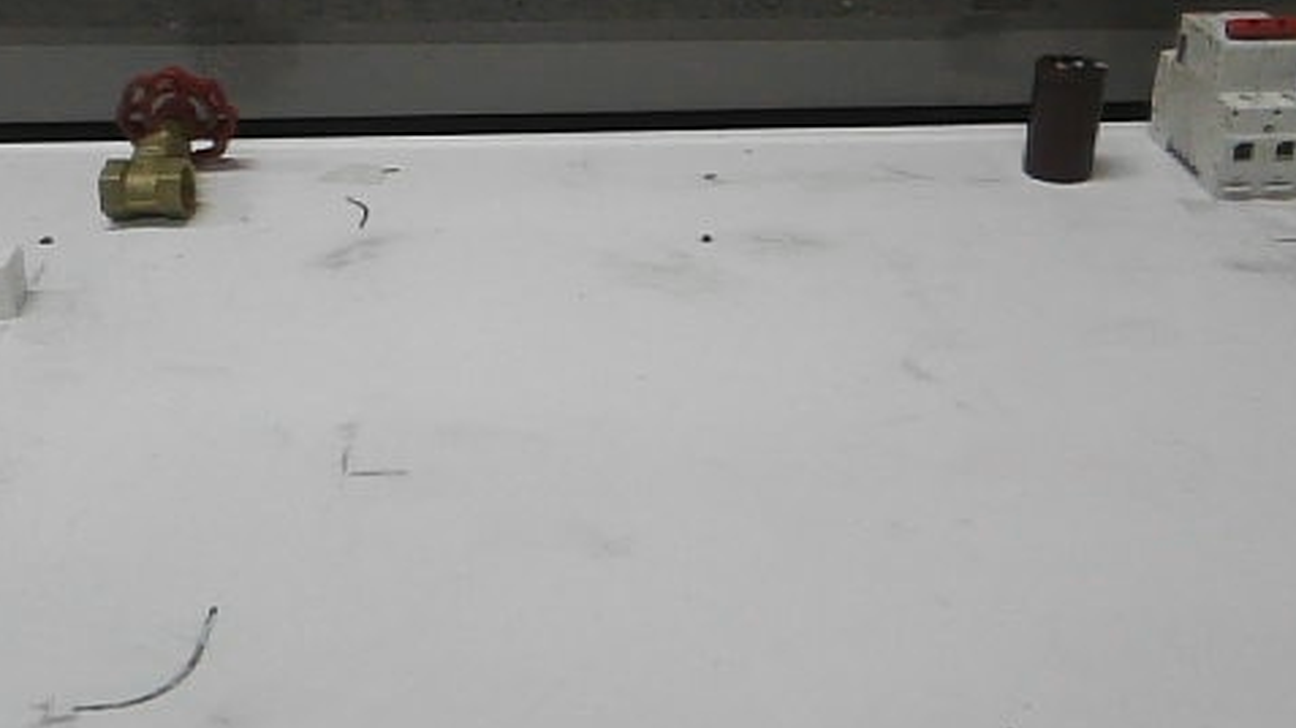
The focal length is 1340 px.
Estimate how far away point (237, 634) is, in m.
0.34
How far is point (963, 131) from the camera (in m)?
0.65
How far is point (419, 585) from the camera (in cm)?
35.6
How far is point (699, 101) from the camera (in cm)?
66.8
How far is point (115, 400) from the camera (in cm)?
44.4
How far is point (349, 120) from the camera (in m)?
0.67
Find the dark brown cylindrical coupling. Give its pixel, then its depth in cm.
(1063, 120), 57.8 cm
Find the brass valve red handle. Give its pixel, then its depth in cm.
(169, 110), 60.0 cm
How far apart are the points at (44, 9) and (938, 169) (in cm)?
42.4
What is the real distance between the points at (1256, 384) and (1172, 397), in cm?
3.2
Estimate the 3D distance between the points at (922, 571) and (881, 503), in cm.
2.9
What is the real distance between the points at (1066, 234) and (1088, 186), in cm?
5.2
